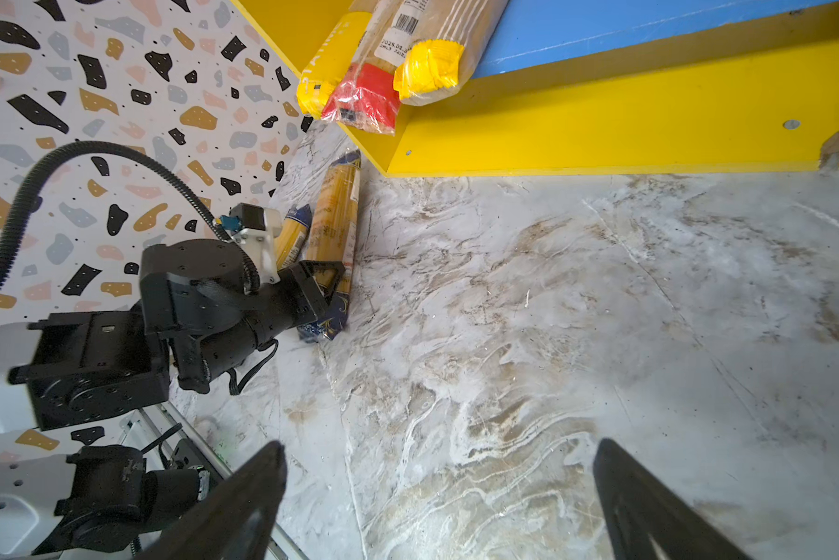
Right or left: which way to slide the gripper toward the blue board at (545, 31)?
Right
Compute the distance along the gripper's forward axis from the finger tips to the blue board.
24.8 centimeters
quick one: wrist camera frame, up or down for the fingers to point at the blue board
Up
